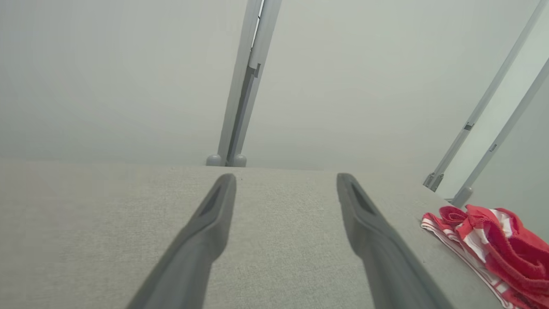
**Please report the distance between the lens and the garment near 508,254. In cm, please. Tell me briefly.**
Depth: 32.4 cm.

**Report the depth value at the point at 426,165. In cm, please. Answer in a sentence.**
The point at 426,165 sits about 108.0 cm away.

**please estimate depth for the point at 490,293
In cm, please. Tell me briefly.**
Maybe 31.8 cm.

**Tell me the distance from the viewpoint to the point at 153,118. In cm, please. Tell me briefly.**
Looks like 57.2 cm.

